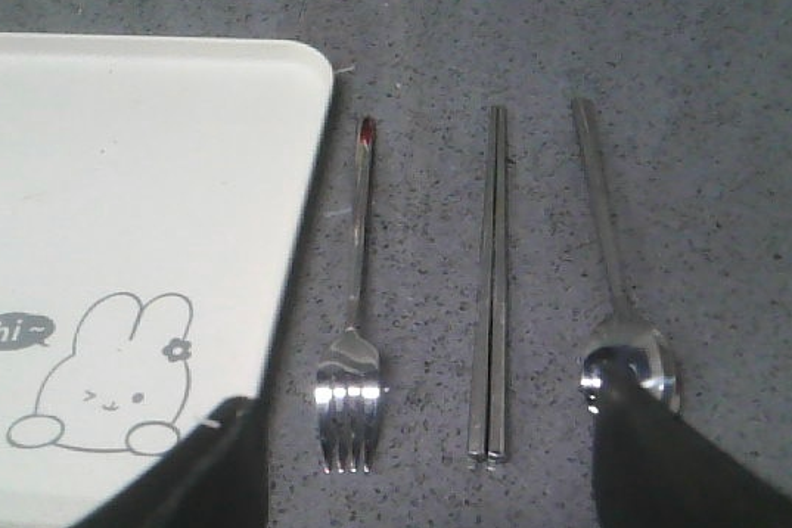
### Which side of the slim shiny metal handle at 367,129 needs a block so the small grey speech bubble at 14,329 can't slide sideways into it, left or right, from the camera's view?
Left.

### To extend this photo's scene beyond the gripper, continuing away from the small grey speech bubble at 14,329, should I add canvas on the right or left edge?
Right.

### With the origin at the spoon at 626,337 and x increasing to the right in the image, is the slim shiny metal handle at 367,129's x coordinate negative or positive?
Negative.

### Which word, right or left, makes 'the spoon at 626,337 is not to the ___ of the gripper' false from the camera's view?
Right.

